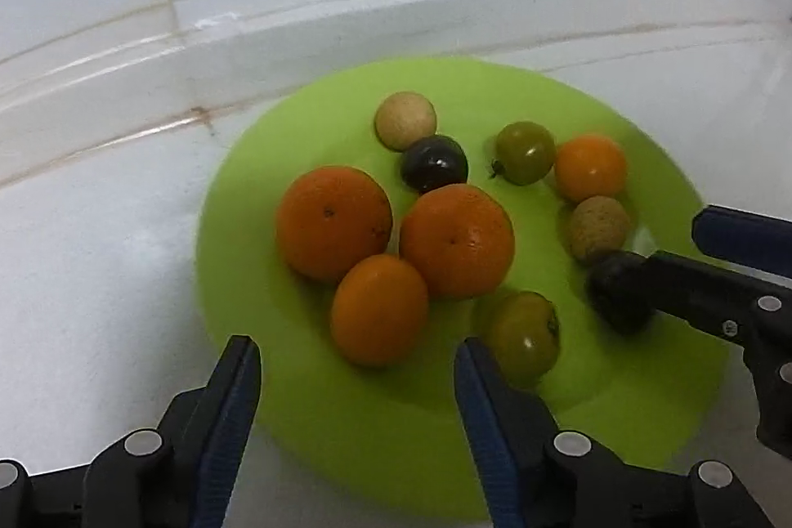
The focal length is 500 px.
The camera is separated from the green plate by 13.8 cm.
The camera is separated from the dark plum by 15.4 cm.
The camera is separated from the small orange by 14.4 cm.
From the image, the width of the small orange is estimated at 2.8 cm.
